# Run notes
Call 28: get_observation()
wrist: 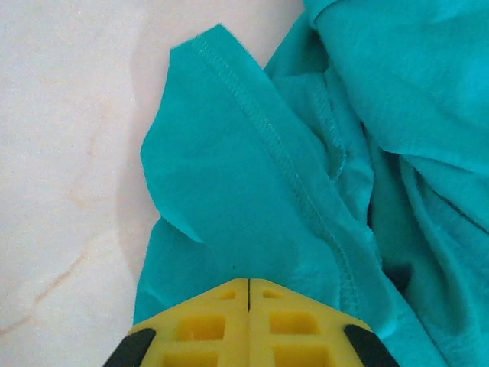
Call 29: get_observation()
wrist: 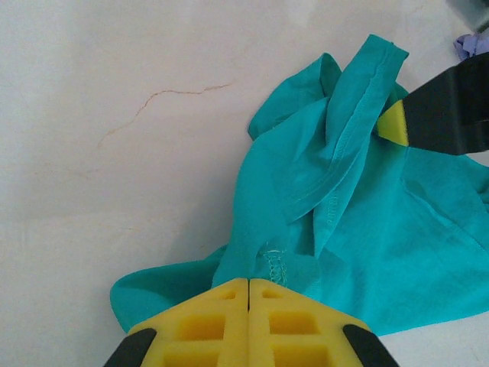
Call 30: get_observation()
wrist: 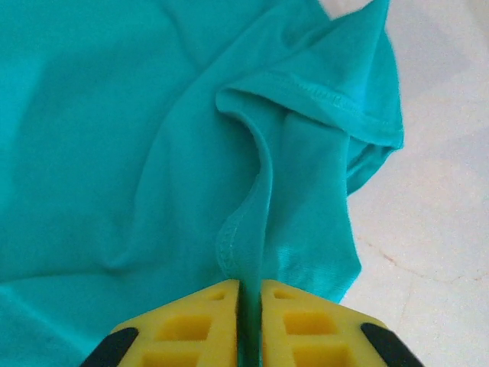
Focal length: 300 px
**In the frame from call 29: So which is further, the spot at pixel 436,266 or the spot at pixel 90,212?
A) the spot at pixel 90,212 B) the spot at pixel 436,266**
B

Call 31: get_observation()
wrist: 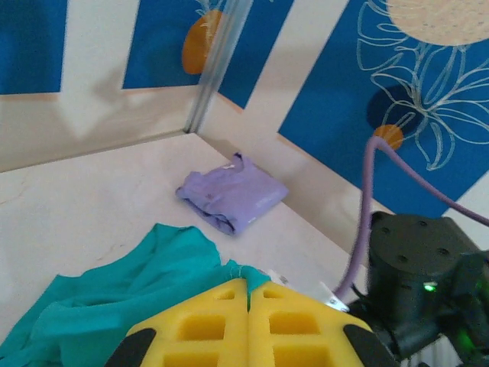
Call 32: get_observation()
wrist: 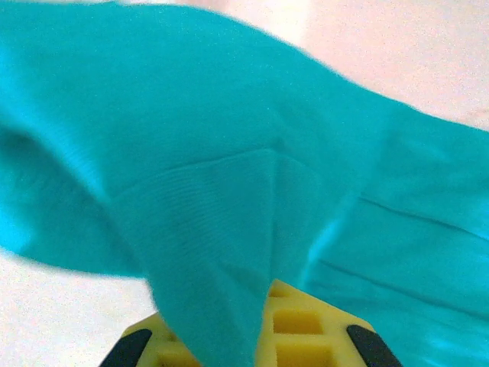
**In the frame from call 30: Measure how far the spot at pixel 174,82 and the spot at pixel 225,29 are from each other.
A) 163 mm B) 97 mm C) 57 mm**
C

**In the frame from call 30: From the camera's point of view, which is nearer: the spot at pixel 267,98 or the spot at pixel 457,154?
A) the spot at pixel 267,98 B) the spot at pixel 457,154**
A

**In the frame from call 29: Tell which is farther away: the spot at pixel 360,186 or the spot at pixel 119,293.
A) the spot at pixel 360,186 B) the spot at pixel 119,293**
A

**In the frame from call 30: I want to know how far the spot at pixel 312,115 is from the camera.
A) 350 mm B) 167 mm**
B

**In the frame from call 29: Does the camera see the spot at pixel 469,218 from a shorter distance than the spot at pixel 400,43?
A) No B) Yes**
B

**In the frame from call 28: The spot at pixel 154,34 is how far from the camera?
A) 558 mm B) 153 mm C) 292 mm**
B

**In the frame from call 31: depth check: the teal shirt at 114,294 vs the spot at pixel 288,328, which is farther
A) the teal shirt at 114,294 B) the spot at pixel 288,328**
A

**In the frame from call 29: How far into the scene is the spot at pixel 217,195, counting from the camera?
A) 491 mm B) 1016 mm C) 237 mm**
C

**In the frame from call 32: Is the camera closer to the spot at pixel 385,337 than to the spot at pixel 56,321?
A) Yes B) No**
A

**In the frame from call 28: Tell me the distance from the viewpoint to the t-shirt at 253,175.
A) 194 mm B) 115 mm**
B

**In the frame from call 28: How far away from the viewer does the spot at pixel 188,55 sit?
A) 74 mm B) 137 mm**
B

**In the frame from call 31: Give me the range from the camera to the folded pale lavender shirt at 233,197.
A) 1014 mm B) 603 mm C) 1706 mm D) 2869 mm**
B

